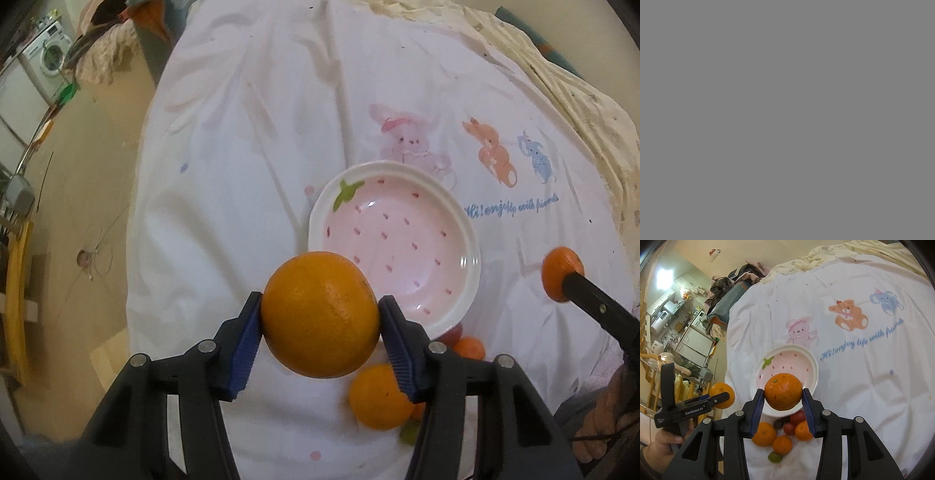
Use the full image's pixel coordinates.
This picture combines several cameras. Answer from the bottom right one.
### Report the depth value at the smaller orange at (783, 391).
10.0 cm from the camera.

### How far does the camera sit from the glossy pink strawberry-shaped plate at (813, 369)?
Approximately 26.0 cm.

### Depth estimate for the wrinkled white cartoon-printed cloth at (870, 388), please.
The camera is 17.9 cm from the wrinkled white cartoon-printed cloth at (870, 388).

